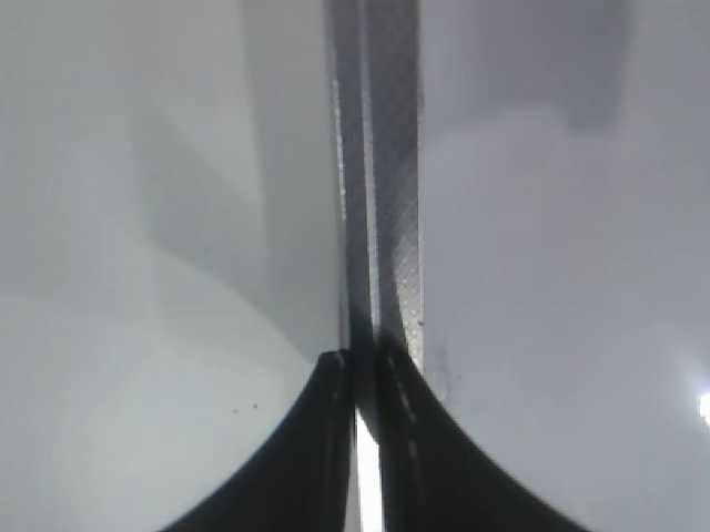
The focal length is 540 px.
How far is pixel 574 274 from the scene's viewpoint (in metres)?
0.115

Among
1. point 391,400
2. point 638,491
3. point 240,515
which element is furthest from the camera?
point 638,491

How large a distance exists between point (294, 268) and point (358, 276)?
0.54 inches

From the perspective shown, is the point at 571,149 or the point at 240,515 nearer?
the point at 240,515

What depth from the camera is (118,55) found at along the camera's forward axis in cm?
10.5

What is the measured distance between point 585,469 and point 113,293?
0.116m

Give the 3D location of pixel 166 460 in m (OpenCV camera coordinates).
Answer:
(-0.046, 0.051, 0.133)

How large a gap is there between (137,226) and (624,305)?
105 mm

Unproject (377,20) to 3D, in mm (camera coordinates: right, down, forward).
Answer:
(4, -42, 100)

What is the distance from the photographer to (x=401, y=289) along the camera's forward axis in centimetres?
11.5

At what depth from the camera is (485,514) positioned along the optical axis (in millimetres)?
64

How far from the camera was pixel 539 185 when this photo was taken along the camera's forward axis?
108mm

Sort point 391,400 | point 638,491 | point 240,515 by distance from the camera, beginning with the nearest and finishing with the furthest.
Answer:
point 240,515 → point 391,400 → point 638,491

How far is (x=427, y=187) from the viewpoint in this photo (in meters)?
0.108

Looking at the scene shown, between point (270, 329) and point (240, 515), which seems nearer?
point (240, 515)

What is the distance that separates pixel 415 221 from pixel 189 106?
50mm

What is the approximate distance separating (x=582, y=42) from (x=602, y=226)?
36 mm

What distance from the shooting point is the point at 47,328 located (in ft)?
0.404

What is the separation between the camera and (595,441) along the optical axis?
0.419ft

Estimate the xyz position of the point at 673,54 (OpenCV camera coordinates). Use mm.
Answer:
(60, -37, 104)

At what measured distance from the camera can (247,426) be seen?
0.428 ft

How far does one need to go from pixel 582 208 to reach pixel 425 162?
0.034 meters

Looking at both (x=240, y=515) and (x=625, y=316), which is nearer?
(x=240, y=515)
